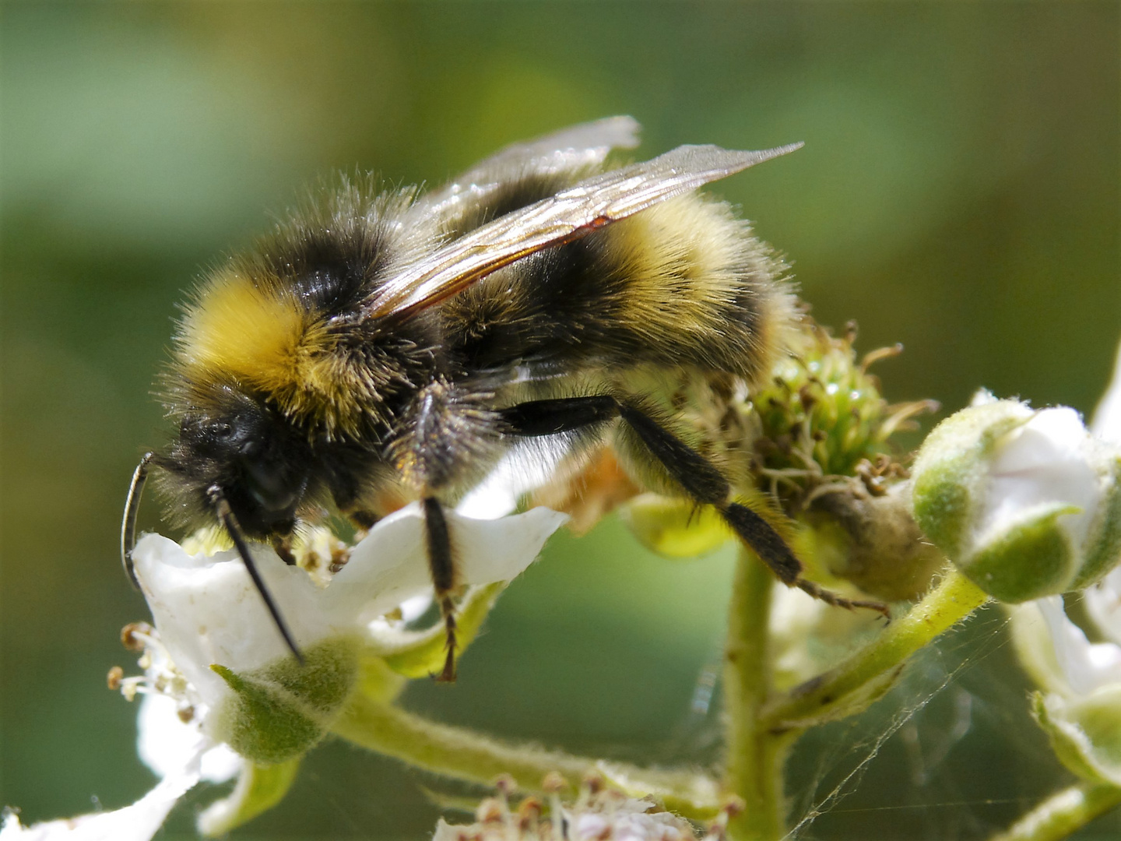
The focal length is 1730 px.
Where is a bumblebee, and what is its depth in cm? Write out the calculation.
Location: (469, 346)
Edges: (144, 459), (777, 262)
Size in the image = √((777 − 144)² + (459 − 262)²) = 663 px
Physical size ≈ 1.6 cm
Depth = focal length × physical size / size in the image = 1730 × 1.6 / 663 = 4.2 cm
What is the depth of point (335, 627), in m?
0.040
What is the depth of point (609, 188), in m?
0.040
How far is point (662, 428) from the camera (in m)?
0.041
